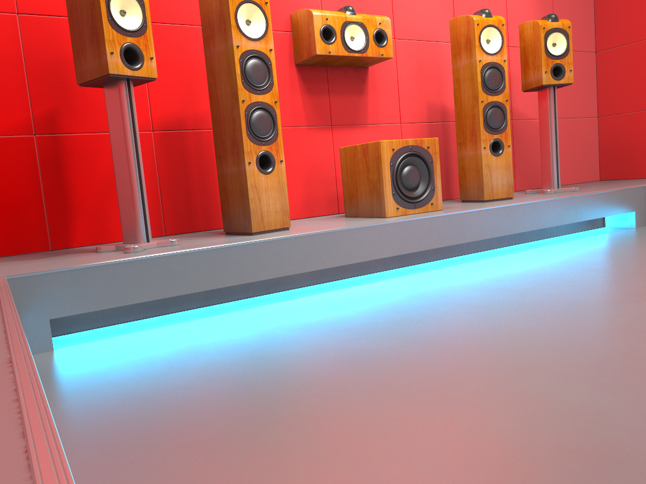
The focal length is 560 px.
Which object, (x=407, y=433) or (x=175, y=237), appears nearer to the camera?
(x=407, y=433)

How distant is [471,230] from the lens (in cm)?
266

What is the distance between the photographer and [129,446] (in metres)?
1.03

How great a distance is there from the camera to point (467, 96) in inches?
123

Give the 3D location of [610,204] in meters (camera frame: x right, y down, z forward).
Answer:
(1.66, -0.22, 3.23)

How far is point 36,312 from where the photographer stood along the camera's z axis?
171cm

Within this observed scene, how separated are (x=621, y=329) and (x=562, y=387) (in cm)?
45

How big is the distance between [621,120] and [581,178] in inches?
20.1

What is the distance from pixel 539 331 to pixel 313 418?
741mm

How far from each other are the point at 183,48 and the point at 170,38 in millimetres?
70

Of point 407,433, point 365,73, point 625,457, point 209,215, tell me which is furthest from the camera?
point 365,73

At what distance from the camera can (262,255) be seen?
2.10 metres

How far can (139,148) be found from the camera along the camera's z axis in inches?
83.6

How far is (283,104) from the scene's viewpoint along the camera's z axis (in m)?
2.99

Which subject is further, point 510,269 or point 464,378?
point 510,269

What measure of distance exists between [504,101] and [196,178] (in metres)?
1.72

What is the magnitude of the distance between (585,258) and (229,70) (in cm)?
175

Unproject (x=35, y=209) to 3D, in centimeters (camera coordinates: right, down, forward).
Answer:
(-123, -14, 240)

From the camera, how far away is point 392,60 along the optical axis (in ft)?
11.0

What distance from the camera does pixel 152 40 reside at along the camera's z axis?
2118 millimetres

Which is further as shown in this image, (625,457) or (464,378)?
(464,378)

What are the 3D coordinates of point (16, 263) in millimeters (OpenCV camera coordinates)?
(-1122, 77, 2050)

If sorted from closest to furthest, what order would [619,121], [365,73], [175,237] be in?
[175,237]
[365,73]
[619,121]
